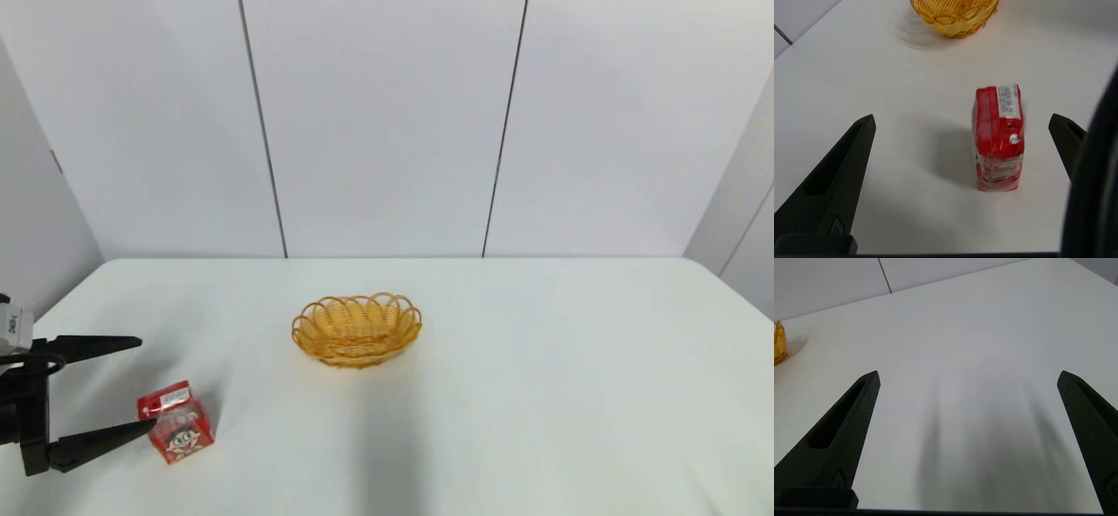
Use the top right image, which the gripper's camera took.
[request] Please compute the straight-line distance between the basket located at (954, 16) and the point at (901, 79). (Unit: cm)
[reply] About 9.7 cm apart.
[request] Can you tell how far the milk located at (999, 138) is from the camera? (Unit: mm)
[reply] I'd say 133 mm.
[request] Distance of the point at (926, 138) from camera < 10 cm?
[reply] no
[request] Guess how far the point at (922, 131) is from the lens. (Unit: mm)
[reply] Approximately 246 mm.
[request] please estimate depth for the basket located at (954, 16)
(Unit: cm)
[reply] Roughly 26.3 cm.
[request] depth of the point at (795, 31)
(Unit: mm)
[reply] Close to 374 mm.
